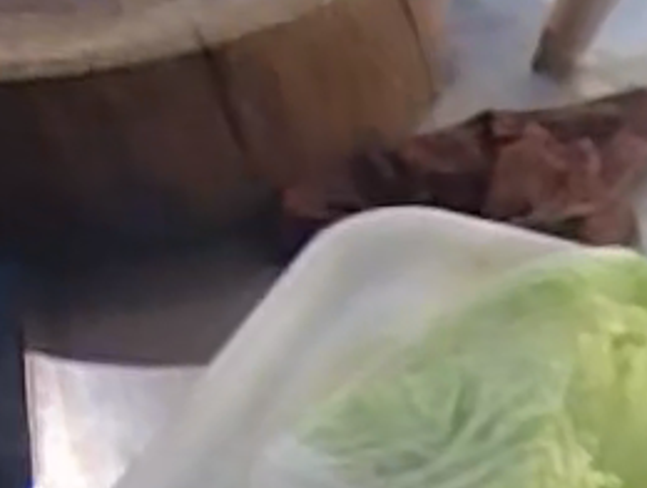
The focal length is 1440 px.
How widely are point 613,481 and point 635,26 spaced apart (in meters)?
0.556

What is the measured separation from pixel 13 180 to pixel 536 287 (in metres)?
0.344

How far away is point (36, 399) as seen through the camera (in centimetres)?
66.2

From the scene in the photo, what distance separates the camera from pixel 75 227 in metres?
0.732

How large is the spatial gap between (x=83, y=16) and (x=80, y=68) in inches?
1.62

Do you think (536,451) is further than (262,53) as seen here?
No

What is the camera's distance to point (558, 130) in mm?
775

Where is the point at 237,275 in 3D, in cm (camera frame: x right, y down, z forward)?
(-4.3, 1.6, 72.1)

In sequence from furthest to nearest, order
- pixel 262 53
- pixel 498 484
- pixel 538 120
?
pixel 538 120, pixel 262 53, pixel 498 484

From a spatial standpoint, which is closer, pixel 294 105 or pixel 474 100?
pixel 294 105

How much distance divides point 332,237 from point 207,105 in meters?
0.144

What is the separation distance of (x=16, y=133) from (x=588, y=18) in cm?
34.3

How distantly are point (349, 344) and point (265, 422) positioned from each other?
0.052 m

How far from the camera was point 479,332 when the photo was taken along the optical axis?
47.1cm

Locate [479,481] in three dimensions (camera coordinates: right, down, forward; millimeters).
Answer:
(43, 67, 412)

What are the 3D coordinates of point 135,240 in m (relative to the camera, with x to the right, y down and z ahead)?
(-0.096, -0.002, 0.727)

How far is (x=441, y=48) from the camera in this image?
0.818 m

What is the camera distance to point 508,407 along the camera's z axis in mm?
427

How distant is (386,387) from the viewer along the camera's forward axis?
0.475 metres

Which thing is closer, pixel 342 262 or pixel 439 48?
pixel 342 262

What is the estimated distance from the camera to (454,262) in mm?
555

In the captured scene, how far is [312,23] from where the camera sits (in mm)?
707

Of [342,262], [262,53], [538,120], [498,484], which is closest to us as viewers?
[498,484]
